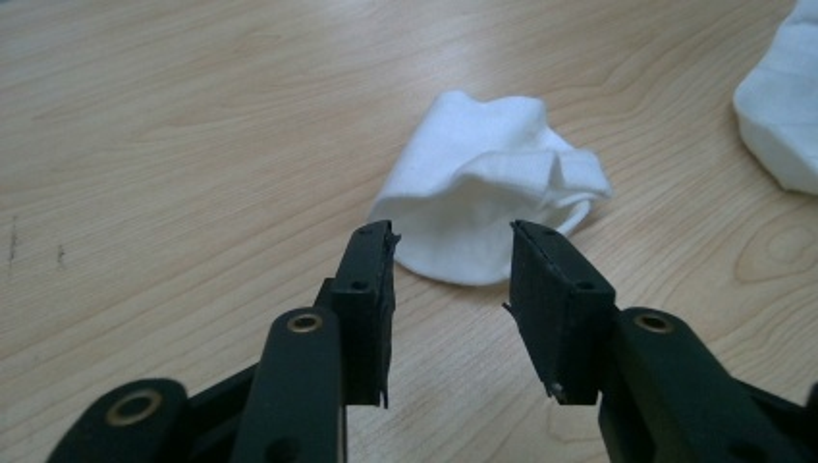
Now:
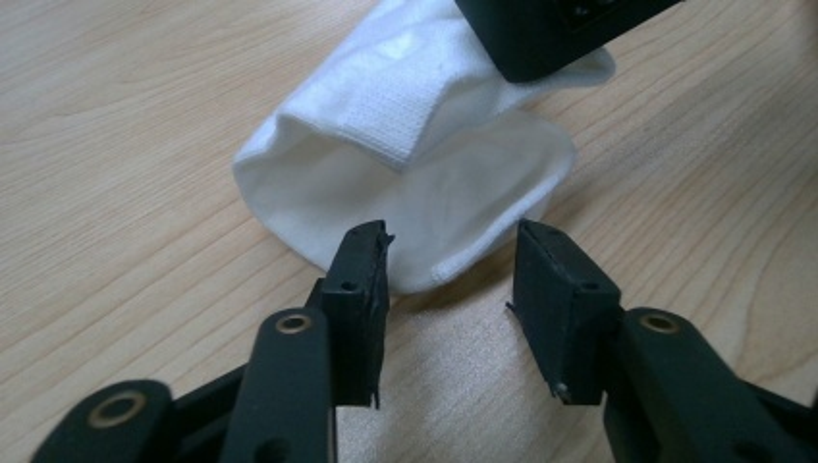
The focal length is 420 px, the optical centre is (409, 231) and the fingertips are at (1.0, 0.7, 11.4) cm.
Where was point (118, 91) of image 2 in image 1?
[218, 113]
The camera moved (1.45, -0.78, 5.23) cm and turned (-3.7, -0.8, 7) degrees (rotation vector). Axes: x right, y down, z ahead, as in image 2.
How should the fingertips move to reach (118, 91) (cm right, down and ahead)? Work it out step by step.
In image 1: (218, 113)
Lens distortion: small
Corrected for the turn = (218, 113) rotated by (3.7, 0.8, -7) degrees = (207, 108)
Disparity in x = 207 - 118 = 89 px
Pixels from centre = 207 - 409 = -202 px
Depth = (focal length * move right - pixels from centre * move ahead) / disparity = (420 * 1.45 - (-202) * 5.23) / 89 = (609 - (-1056.46)) / 89 = 1665.46 / 89 = 18.7 cm
Right of the camera ≈ -13.1 cm
Down from the camera ≈ -6.4 cm
Offset = (right, down, depth) - fingertips = (-13.1, -6.4, 18.7) - (1.0, 0.7, 11.4) = (-14.1, -7.1, 7.3) cm
Would closing now pinch that exact spot? no
